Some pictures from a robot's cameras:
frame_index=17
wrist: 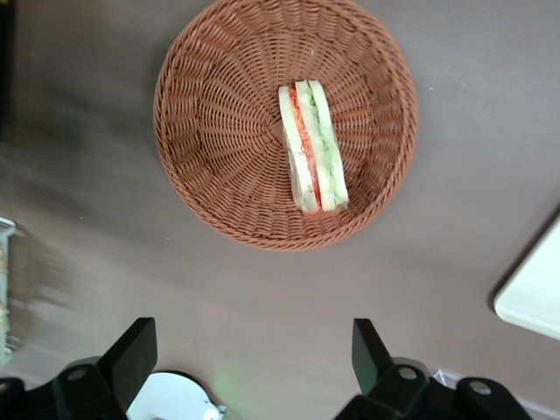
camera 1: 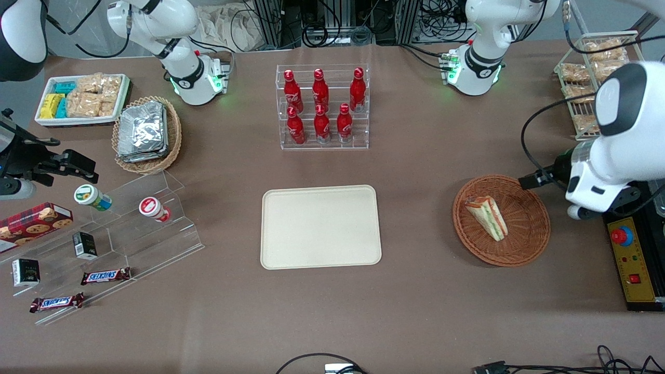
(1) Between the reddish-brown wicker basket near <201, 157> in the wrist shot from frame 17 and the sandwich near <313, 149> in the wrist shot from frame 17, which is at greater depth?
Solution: Farther: the reddish-brown wicker basket
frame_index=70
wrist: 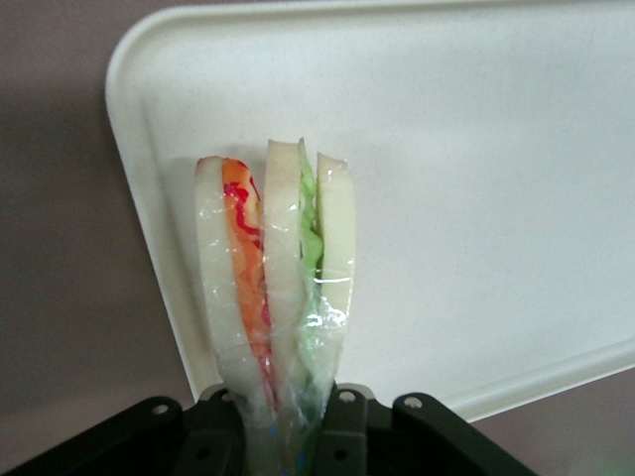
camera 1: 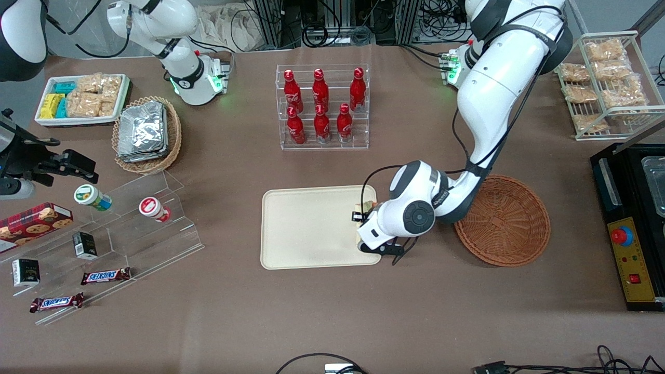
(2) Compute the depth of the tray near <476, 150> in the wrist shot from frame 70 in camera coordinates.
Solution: About 204 mm from the camera.
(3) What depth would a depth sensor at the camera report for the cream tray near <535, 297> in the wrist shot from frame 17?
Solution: 490 mm.
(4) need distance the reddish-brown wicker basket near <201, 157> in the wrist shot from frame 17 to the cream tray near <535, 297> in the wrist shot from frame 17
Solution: They're about 514 mm apart.
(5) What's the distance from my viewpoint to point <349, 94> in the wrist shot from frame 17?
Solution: Maybe 394 mm.
